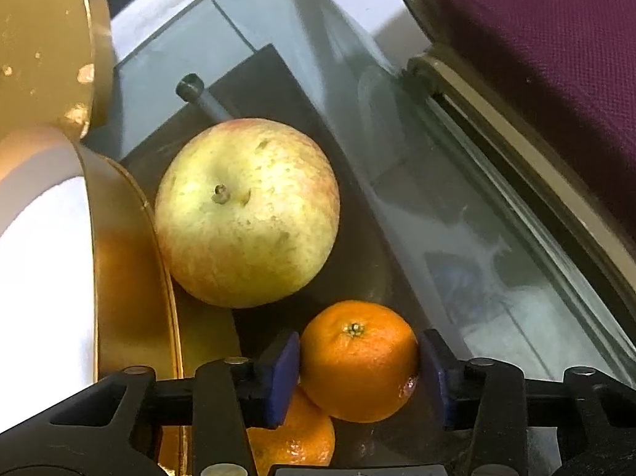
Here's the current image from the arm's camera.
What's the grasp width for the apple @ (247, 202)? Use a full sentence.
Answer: Side to side, the width of the apple @ (247, 202) is about 7.3 cm.
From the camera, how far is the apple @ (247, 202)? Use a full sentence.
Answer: The apple @ (247, 202) lies at roughly 15.7 cm from the camera.
